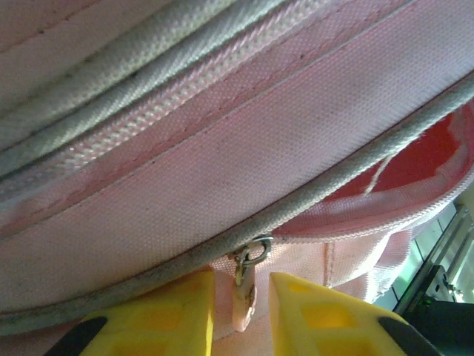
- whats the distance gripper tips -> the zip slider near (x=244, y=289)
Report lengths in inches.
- about 0.6 in
